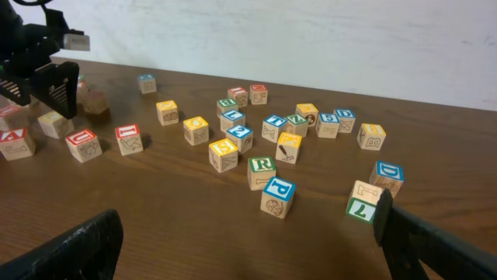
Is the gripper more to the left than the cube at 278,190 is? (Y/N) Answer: Y
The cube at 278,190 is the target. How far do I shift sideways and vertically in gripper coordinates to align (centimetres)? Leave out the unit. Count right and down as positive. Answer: [3.5, 9.7]
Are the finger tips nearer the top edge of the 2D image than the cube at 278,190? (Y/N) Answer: N
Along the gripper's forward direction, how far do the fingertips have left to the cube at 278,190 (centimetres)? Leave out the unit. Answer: 15.8
